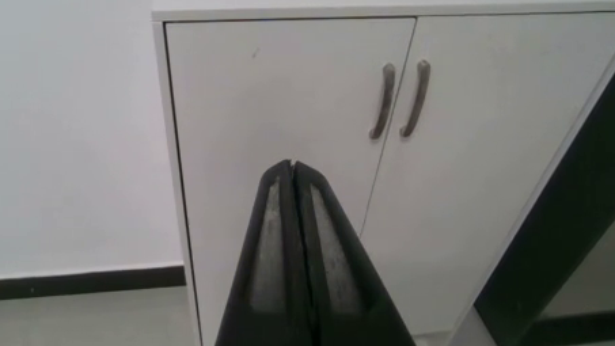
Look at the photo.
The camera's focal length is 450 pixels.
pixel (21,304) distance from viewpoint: 36.7 inches
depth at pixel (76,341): 35.0 inches
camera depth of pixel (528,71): 20.4 inches
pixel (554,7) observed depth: 18.6 inches
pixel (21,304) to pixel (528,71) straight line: 42.0 inches
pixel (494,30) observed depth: 18.7 inches
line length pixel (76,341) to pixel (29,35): 25.0 inches
